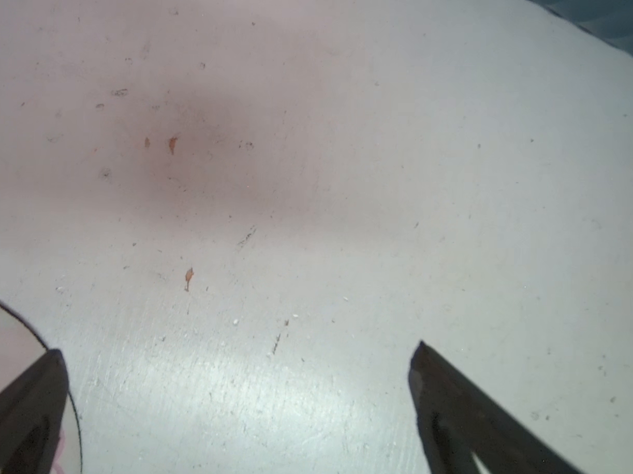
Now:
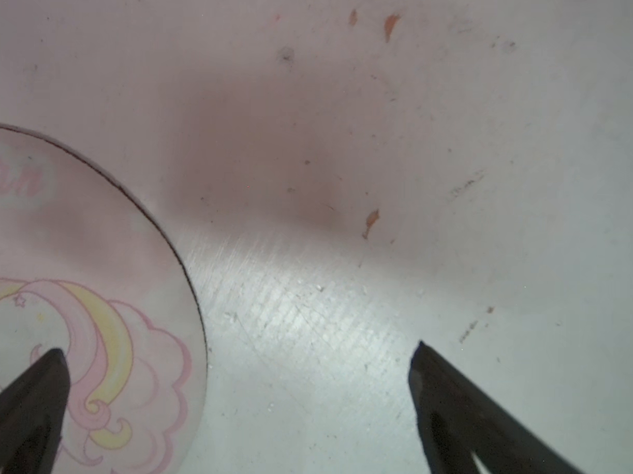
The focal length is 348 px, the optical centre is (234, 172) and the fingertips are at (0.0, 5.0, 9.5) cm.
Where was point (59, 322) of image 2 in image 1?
out of view
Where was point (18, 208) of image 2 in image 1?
out of view
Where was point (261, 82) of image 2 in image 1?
[90, 194]
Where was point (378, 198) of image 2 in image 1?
[190, 259]
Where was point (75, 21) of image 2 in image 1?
out of view
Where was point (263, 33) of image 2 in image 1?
[86, 161]
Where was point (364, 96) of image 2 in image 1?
[165, 191]
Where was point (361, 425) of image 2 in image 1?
[218, 447]
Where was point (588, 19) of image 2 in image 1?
[290, 123]
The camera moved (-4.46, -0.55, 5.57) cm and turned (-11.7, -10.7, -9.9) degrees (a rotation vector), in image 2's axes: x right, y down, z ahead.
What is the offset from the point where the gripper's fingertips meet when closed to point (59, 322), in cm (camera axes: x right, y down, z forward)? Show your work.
Match in image 1: out of view, so can't triangulate
Depth by eye ≈ 14.2 cm
Right of the camera ≈ -7.1 cm
Down from the camera ≈ 5.8 cm
Offset = (right, down, depth) - fingertips = (-7.1, 5.8, 14.2) - (0.0, 5.0, 9.5) = (-7.1, 0.8, 4.7) cm
If I closed now, would that point be between the fingertips? no
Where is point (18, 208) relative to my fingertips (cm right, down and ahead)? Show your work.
Match in image 1: out of view, so can't triangulate
Depth by eye ≈ 13.4 cm
Right of the camera = (x - centre x) × depth / focal length = (18 - 234) × 13.4 / 348 = -8.3 cm
Down from the camera = (y - centre y) × depth / focal length = (208 - 172) × 13.4 / 348 = 1.4 cm
Offset = (right, down, depth) - fingertips = (-8.3, 1.4, 13.4) - (0.0, 5.0, 9.5) = (-8.3, -3.6, 3.9) cm
If I closed now, would that point be between the fingertips? no
